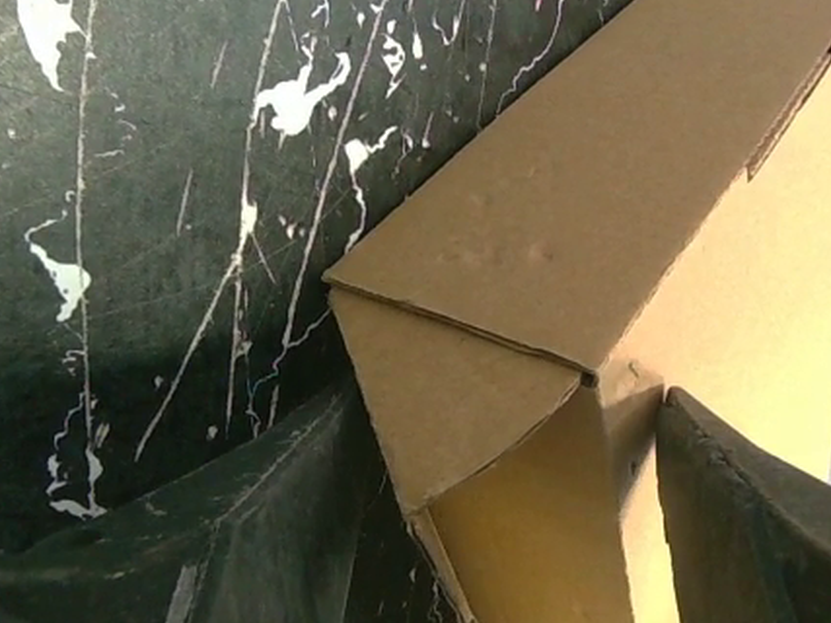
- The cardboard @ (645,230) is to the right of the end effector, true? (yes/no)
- yes
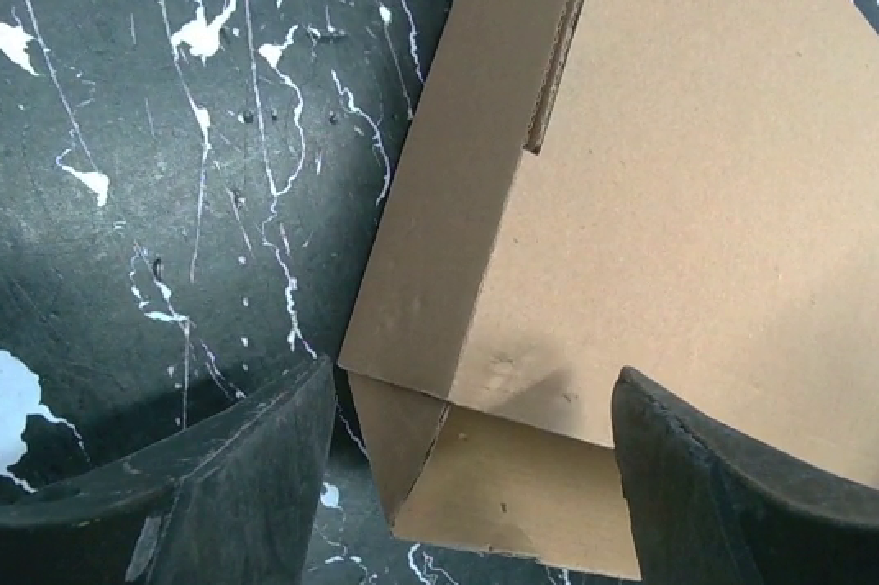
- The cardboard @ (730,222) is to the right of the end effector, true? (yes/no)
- yes
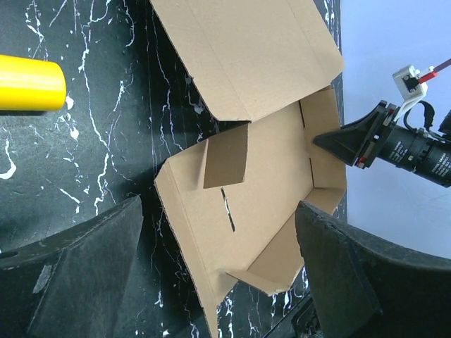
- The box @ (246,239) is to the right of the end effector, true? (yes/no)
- yes
